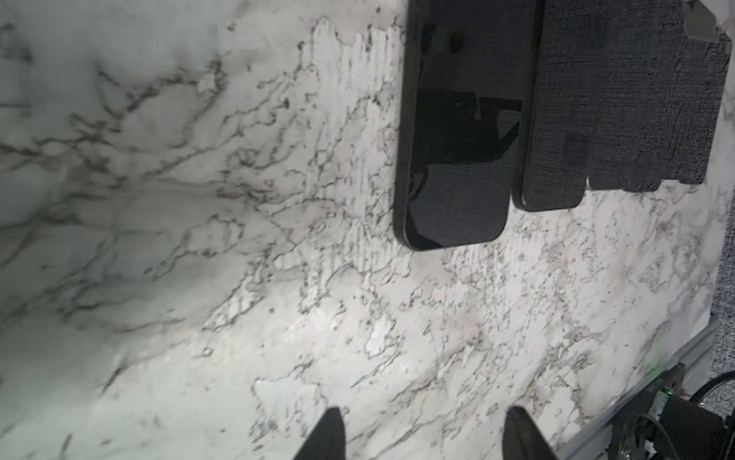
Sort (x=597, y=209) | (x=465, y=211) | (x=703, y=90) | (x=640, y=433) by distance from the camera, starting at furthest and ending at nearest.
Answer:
(x=640, y=433) > (x=703, y=90) > (x=597, y=209) > (x=465, y=211)

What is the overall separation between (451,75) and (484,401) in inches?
6.93

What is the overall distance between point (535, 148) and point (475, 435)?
0.531 ft

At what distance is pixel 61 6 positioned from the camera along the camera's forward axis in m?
0.102

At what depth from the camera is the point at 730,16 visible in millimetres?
377

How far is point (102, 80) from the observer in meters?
0.109

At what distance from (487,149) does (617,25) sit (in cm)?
14.0

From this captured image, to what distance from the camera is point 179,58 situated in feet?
0.382

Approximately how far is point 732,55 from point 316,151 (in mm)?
542

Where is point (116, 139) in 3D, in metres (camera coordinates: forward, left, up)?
(0.113, 0.065, 0.023)

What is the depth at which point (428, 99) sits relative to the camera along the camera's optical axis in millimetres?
158

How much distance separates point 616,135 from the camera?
0.255 metres

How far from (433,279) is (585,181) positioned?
13.3 centimetres

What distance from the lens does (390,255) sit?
0.174 m

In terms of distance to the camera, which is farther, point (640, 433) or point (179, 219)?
point (640, 433)

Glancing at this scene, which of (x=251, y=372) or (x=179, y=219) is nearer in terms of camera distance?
(x=179, y=219)

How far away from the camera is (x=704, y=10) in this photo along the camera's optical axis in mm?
304

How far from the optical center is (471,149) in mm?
179

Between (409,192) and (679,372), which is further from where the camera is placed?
(679,372)

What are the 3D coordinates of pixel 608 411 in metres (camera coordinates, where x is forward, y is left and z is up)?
(0.363, -0.234, -0.163)

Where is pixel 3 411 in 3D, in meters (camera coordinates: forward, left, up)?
(0.114, 0.088, -0.041)

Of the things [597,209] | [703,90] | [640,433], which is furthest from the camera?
[640,433]
